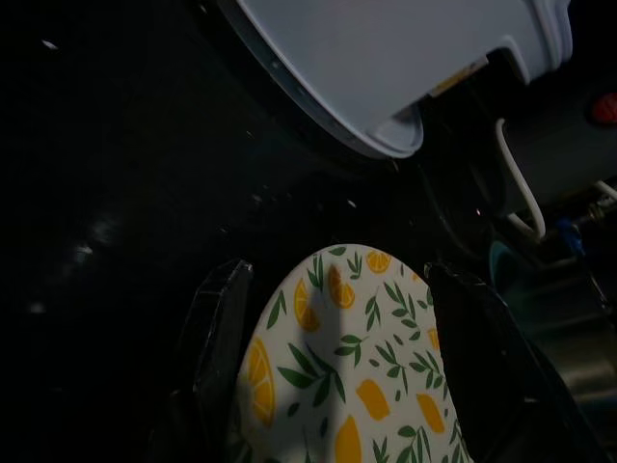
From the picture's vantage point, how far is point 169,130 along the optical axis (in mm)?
156

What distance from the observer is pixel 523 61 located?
19.4 centimetres

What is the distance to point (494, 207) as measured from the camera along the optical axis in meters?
0.446

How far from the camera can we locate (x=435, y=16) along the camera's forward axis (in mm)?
176

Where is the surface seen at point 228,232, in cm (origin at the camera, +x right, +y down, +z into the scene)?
(-2.9, 0.4, 14.1)

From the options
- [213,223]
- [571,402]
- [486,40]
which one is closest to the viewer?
[571,402]

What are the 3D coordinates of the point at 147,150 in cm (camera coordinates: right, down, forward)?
(-6.0, -2.6, 14.5)

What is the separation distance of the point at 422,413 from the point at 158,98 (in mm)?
186

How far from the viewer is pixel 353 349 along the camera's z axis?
0.167 metres

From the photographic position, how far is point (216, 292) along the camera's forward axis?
0.087 m

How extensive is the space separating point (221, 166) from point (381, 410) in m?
0.127

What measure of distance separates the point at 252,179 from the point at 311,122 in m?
0.081

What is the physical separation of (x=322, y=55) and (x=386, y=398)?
0.167m

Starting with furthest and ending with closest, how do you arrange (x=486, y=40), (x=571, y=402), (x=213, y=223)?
(x=486, y=40)
(x=213, y=223)
(x=571, y=402)

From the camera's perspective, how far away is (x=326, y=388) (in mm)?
143

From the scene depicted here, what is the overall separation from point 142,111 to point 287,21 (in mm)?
85

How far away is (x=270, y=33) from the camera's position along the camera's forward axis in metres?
0.194

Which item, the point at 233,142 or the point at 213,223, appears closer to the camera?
the point at 213,223

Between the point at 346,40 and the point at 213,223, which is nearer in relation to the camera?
the point at 213,223

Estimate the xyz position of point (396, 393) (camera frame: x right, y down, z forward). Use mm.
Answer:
(41, 80, 182)

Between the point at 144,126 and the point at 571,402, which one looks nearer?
the point at 571,402

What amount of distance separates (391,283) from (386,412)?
6.3 cm

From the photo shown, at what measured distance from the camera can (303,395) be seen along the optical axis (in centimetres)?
12.8
